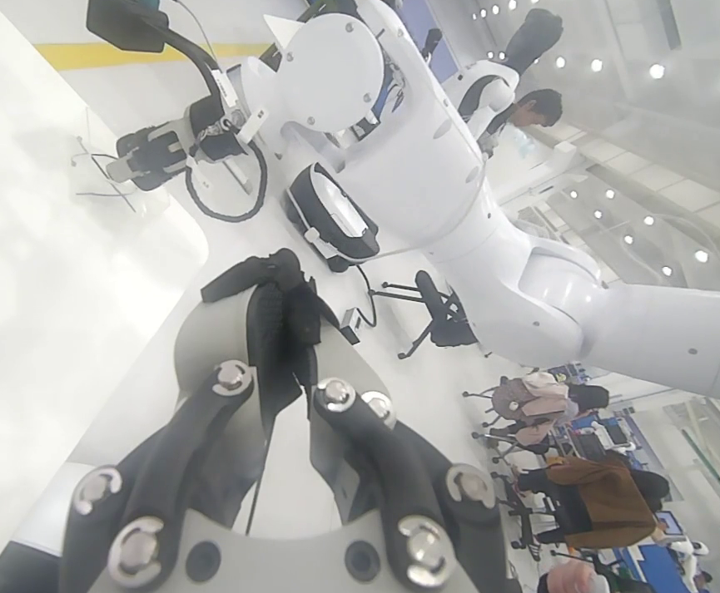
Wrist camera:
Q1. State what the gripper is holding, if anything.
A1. Nothing that can be seen.

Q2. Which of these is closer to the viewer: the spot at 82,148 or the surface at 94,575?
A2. surface at 94,575

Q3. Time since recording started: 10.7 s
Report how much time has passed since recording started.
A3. 10.7 seconds have passed since recording started.

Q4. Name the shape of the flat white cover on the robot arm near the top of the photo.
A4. Round, like a disc.

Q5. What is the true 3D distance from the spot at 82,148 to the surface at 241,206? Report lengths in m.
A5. 1.54

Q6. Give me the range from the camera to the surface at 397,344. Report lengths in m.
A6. 2.91

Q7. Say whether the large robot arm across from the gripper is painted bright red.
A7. No, it's white.

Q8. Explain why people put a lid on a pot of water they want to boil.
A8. A lid traps heat, so the water boils sooner.

